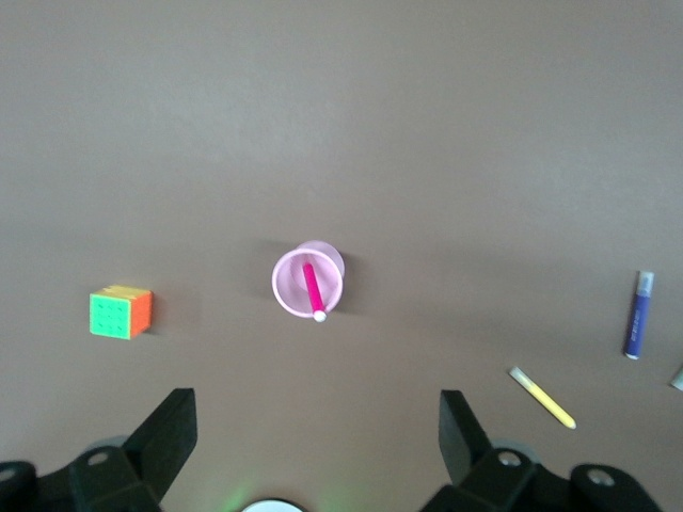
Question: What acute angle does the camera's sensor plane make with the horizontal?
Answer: About 11°

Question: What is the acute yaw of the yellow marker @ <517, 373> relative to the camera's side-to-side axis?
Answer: About 43°

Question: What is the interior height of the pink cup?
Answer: About 92 mm

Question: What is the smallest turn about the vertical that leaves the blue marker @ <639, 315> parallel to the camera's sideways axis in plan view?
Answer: About 85°

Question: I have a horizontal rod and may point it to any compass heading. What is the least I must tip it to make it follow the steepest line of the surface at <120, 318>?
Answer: About 1°

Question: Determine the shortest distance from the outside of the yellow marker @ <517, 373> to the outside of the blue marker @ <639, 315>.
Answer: About 123 mm

